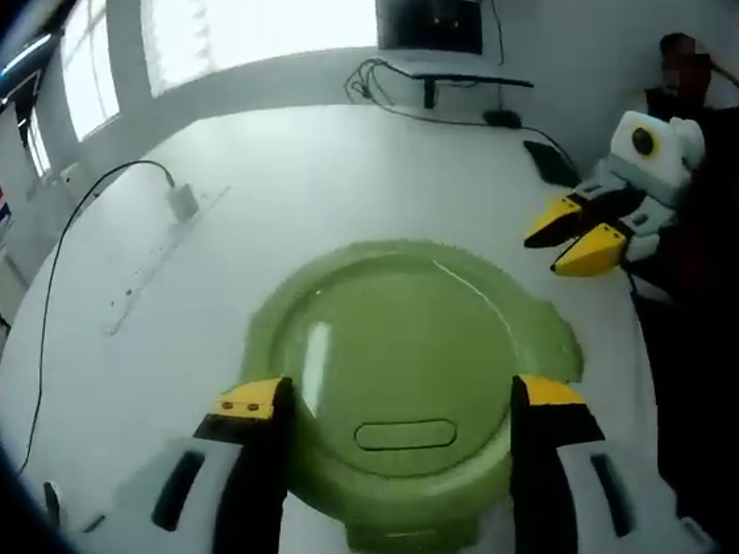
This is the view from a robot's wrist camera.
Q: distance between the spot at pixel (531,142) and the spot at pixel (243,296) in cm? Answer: 59.0cm.
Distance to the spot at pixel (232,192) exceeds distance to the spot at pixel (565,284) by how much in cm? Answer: 14.6cm.
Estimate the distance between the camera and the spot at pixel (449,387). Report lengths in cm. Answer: 11.9cm.
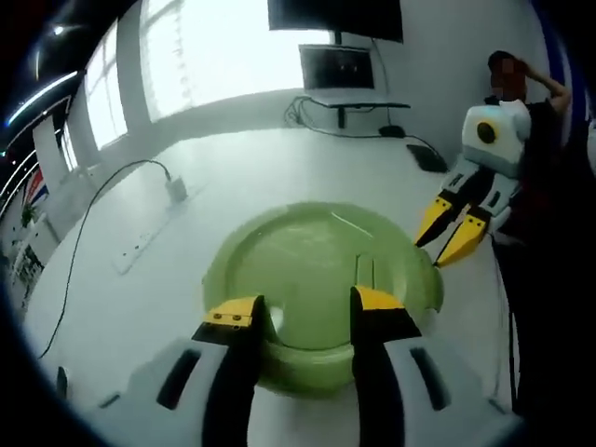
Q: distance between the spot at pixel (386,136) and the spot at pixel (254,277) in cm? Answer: 66.4cm.
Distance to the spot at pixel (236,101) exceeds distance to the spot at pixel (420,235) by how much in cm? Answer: 96.4cm.
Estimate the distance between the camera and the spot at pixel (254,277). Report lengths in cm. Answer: 13.8cm.
